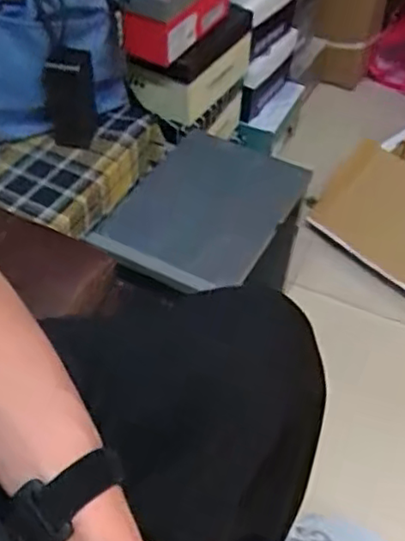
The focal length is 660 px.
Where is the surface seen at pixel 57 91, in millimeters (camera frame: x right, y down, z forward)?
(-199, -247, 900)

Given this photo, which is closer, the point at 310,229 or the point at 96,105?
the point at 96,105

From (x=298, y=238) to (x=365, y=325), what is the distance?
229 mm

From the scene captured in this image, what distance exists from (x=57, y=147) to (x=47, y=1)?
20.3 centimetres

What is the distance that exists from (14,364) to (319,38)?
153.3 centimetres

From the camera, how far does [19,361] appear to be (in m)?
0.36

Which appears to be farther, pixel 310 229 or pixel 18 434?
pixel 310 229

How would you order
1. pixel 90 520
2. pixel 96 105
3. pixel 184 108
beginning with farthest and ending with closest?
pixel 184 108 → pixel 96 105 → pixel 90 520

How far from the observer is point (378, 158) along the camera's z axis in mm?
1290

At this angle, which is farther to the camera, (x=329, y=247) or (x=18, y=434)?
(x=329, y=247)

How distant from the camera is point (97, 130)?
99.1 cm

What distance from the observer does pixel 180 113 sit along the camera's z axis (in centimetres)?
112.1

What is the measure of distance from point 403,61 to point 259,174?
770 millimetres

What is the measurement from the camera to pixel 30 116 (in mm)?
939

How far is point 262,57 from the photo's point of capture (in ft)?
4.42

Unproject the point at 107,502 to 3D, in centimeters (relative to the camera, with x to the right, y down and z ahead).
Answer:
(-5.0, 12.2, 34.8)

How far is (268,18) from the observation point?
3.969ft

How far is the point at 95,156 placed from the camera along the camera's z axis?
944mm

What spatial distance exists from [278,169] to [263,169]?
0.092ft

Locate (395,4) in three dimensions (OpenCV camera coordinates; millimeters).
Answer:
(452, -621, 1533)

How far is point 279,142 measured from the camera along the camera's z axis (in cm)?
144.0

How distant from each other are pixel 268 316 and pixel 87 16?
637 millimetres

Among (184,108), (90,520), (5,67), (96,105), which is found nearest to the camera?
(90,520)
